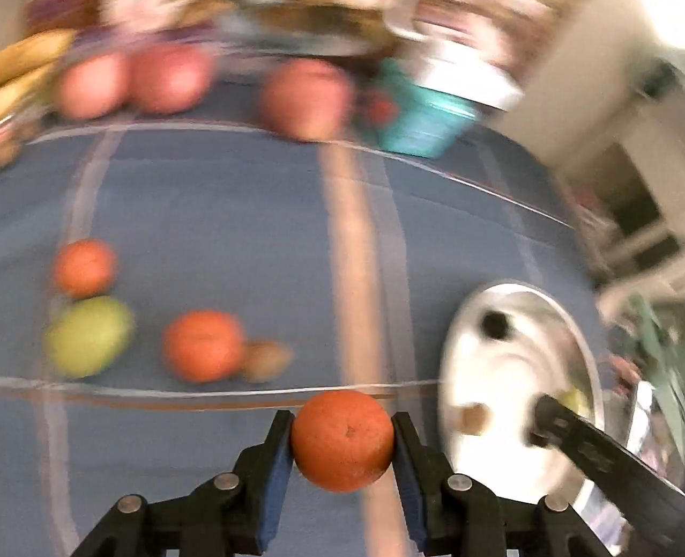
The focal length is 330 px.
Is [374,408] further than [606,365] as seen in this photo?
No

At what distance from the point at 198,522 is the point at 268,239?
192 millimetres

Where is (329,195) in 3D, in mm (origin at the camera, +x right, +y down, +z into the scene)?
(-10, -67, 262)

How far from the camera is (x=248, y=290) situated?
0.678 feet

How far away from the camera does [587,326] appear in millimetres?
355

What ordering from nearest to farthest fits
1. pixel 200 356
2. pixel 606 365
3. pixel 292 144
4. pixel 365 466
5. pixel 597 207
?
pixel 365 466 → pixel 200 356 → pixel 292 144 → pixel 606 365 → pixel 597 207

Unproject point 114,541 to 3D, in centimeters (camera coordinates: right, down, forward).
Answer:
(-5.1, 5.4, 4.1)

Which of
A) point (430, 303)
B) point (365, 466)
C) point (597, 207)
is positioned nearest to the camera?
point (365, 466)

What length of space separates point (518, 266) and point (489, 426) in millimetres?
181

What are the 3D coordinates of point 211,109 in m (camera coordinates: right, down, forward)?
(-0.121, -0.166, 0.271)

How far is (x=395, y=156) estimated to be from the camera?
0.325 m

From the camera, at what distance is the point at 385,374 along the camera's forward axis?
0.217 m

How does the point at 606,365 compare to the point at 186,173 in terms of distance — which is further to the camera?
the point at 606,365

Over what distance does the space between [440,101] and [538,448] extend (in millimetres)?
339

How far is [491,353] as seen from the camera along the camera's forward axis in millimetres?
263

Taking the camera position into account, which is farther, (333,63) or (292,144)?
(333,63)

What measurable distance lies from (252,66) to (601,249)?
60.3 centimetres

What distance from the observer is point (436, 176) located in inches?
13.22

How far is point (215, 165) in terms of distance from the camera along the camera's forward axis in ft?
0.784

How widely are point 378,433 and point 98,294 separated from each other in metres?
0.179

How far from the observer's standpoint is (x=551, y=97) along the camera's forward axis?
0.416 metres

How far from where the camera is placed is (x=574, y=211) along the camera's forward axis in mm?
507

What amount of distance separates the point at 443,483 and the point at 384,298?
175 mm
